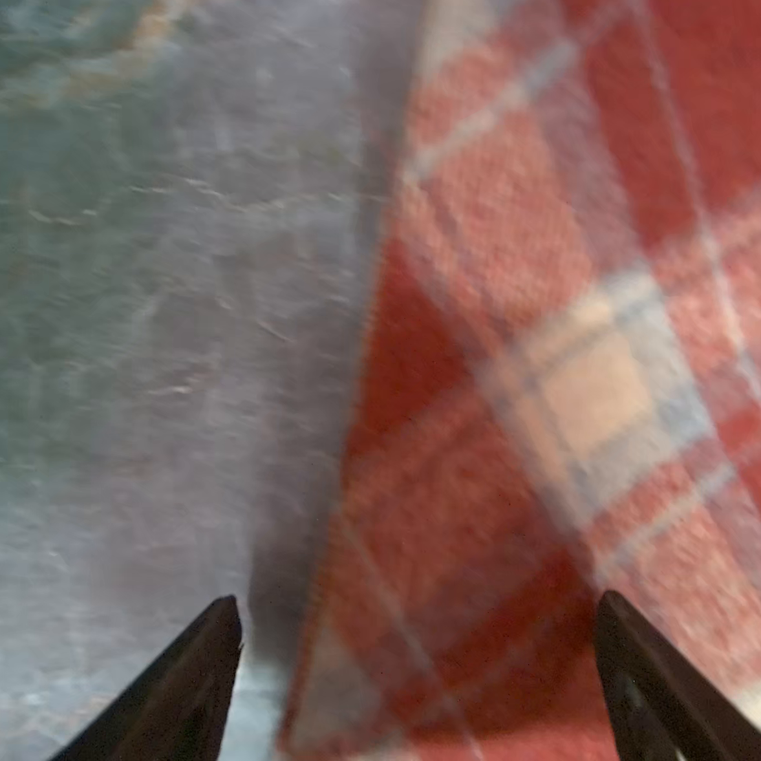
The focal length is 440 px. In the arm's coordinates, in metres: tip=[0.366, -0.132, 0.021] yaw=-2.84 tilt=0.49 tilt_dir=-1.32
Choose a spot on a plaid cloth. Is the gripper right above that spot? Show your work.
Plaid cloth: at (703, 385)
Where the gripper would land: (413, 622)
Offset right in the picture ≈ 0.061 m
Offset up in the picture ≈ 0.048 m
Picture right, in the arm's axes = (cos(yaw), sin(yaw)) = (cos(-2.84), sin(-2.84)) = (-0.955, -0.297)
Picture up, in the arm's axes = (-sin(yaw), cos(yaw)) = (0.297, -0.955)
Move = offset right × picture right + offset up × picture up = 0.061 × (-0.955, -0.297) + 0.048 × (0.297, -0.955) = (-0.044, -0.064) m
Goal = tip + move = (0.366, -0.132) + (-0.044, -0.064) = (0.322, -0.196) m
Distance to move = √((-0.044)² + (-0.064)²) = 0.078 m
Lined up (within 0.02 m)? 0.078 ≥ 0.02, so no
